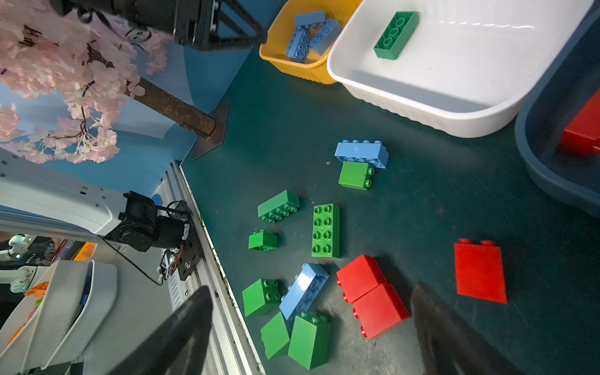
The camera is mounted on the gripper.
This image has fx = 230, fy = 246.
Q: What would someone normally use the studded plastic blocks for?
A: They are normally snapped together to build toy structures and models.
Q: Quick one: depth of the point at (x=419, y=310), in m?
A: 0.091 m
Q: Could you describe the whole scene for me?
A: Green, blue and red toy building blocks are scattered across a dark tabletop, with yellow, white and dark blue bins along the far side holding more blocks. To the left are pink blossoms on a brown trunk and part of a white and black machine. Dark gripper parts show at the bottom edge of the view.
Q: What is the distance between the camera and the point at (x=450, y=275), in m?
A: 0.222 m
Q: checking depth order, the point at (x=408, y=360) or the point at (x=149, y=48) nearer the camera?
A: the point at (x=408, y=360)
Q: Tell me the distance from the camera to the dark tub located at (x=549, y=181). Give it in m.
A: 0.149 m
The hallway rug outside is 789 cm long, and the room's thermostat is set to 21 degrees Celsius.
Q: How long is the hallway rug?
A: The hallway rug is 789 cm long.
